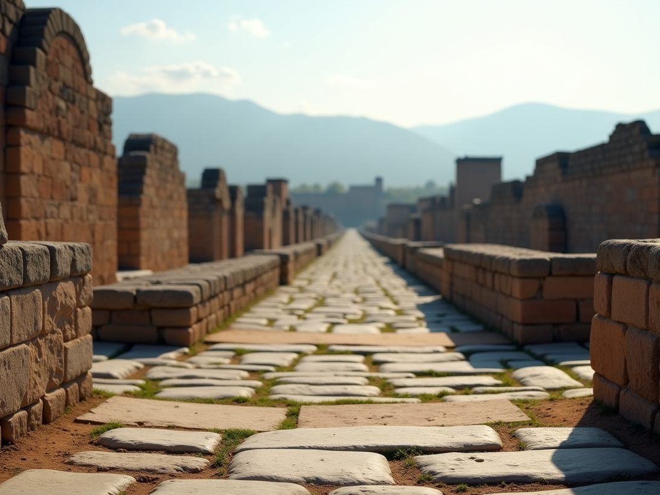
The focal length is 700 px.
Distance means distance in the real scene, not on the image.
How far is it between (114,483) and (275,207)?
21.6 meters

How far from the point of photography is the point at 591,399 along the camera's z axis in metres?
4.75

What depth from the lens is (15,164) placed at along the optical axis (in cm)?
765

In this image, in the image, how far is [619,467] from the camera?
336 cm

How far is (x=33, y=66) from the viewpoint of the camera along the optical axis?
25.6 feet

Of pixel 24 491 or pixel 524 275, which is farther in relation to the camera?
pixel 524 275

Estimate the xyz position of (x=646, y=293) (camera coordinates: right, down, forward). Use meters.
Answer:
(1.79, 0.26, 3.96)

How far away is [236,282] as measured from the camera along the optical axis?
996 centimetres

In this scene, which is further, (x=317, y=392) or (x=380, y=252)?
(x=380, y=252)

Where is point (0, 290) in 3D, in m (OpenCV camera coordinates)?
(-1.66, 0.22, 3.58)

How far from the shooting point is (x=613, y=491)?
304 centimetres

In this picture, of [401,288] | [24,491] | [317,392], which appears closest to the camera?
[24,491]

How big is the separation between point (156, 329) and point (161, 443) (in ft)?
12.2

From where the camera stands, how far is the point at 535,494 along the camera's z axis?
10.0 ft

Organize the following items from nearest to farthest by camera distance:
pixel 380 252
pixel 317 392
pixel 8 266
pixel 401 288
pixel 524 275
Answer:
1. pixel 8 266
2. pixel 317 392
3. pixel 524 275
4. pixel 401 288
5. pixel 380 252

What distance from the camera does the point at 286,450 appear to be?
3.72 meters

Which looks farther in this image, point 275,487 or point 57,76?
point 57,76

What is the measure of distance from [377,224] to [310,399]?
64982 millimetres

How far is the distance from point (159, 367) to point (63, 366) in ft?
6.12

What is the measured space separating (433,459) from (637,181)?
10.4 meters

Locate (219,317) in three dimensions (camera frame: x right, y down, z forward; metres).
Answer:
(-1.39, 0.88, 8.86)

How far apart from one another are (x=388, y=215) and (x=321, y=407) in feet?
180

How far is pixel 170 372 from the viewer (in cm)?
608
